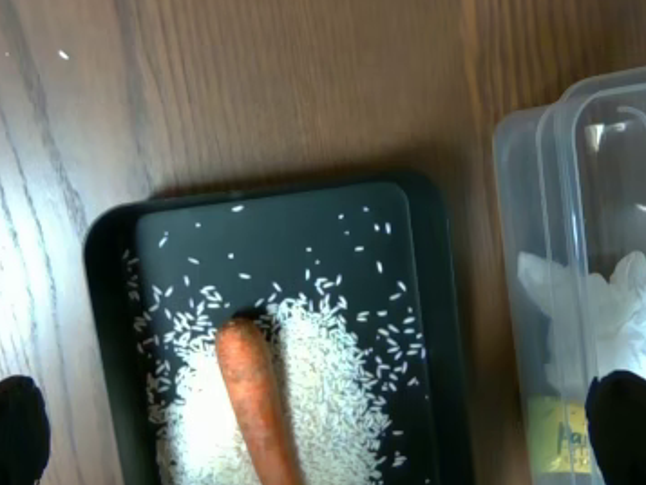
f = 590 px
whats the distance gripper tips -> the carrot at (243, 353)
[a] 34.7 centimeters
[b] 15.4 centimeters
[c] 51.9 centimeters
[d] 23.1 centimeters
[d]
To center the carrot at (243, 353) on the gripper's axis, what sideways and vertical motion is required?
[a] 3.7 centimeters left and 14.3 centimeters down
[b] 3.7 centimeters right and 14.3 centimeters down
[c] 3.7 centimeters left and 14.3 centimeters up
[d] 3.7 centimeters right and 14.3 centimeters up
[a]
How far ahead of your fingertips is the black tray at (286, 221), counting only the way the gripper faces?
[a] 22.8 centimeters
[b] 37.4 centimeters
[a]
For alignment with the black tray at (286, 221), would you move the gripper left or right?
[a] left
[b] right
[a]
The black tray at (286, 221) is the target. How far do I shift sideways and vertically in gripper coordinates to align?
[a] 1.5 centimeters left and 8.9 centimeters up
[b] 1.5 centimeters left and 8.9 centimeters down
[b]
